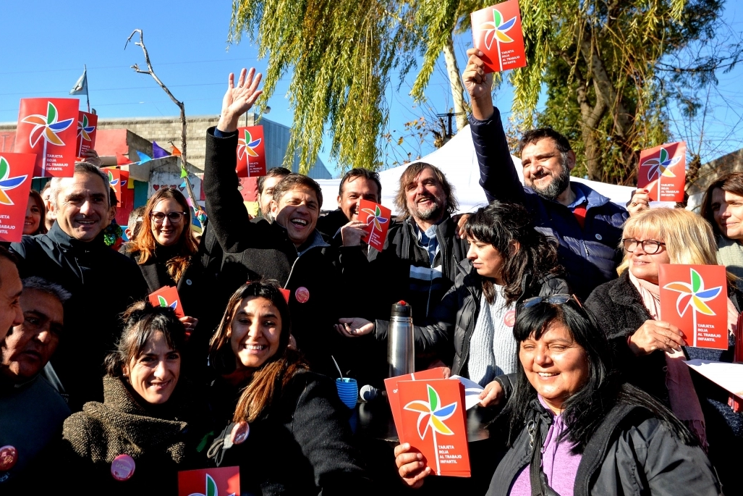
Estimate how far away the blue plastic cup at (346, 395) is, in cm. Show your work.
Endpoints: (345, 377), (351, 409)
Real size: about 15.2 cm
Size in pixels = sqrt((351 - 345)^2 + (409 - 377)^2) = 33 px
Focal length: about 590 px
Depth = focal length * real size / size in pixels = 590 * 15.2 / 33 = 271.8 cm
